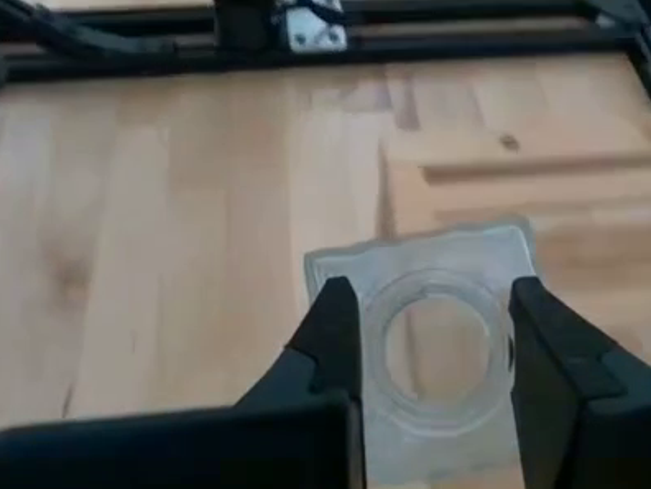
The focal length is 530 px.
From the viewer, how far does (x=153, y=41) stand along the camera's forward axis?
0.481 metres

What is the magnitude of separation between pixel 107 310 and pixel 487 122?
1.091 feet

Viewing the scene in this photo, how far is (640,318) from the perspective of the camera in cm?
18.7

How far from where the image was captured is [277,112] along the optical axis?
0.465 m

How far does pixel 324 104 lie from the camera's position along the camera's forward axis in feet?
1.535

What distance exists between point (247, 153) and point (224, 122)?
41 millimetres

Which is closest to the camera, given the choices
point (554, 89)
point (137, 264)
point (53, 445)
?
point (53, 445)

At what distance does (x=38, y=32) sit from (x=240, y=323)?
0.292 metres

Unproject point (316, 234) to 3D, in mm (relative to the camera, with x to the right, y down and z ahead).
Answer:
(-6, -8, 404)

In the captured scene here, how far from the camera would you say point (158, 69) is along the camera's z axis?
0.485m

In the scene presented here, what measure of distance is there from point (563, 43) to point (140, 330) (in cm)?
43.8

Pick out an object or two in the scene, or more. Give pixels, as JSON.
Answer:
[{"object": "clear vase", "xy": [431, 361]}]

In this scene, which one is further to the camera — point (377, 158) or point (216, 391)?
point (377, 158)

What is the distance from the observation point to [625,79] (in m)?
0.469

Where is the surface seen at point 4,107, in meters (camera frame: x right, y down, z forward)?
(-0.274, -0.117, 0.479)

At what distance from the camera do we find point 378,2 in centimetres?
50.2

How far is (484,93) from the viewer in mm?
468

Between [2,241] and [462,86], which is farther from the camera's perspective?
[462,86]
